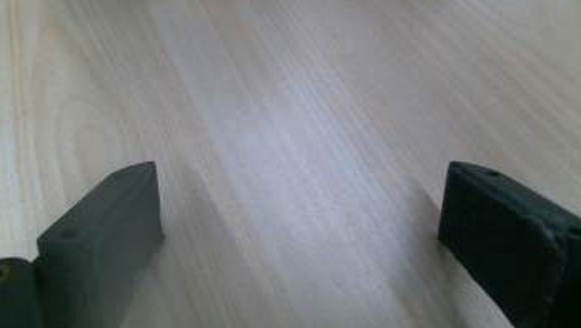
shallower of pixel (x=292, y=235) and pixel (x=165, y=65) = pixel (x=292, y=235)
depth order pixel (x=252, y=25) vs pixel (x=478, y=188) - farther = pixel (x=252, y=25)
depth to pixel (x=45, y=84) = 12.1 centimeters
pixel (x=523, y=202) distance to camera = 6.9 centimeters
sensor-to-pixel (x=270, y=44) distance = 13.2 centimeters
